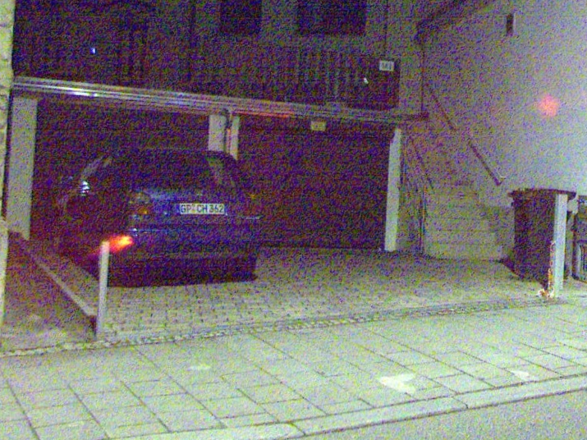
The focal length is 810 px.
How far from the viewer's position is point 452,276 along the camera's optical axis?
925cm

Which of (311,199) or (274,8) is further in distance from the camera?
(274,8)

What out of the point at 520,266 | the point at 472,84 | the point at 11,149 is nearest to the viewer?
the point at 520,266

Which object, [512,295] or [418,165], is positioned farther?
[418,165]

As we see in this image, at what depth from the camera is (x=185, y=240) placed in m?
8.27

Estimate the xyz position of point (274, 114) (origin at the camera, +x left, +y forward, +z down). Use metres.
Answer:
(0.28, 12.94, -1.62)

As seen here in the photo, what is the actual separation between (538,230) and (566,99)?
68.5 inches

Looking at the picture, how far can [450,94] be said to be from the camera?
47.5ft

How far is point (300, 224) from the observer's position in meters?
13.4

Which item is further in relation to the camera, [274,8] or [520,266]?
[274,8]

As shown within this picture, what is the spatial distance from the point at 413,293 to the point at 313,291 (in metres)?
1.00

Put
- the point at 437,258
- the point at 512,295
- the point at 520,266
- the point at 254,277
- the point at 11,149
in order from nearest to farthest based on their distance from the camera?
the point at 512,295, the point at 254,277, the point at 520,266, the point at 437,258, the point at 11,149

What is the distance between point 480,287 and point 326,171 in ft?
18.0

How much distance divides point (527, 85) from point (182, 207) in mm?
5645

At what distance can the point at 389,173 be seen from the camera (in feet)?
45.2

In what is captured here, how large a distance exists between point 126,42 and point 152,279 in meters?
5.13

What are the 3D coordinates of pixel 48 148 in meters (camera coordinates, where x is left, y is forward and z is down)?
(3.58, 12.31, -1.03)

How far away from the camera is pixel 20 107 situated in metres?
12.2

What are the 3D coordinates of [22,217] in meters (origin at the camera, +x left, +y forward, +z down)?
(3.92, 12.28, -0.05)

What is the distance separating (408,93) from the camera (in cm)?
1714

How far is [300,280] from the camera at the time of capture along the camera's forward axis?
878 centimetres

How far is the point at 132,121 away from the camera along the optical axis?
497 inches

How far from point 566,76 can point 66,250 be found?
6783 mm
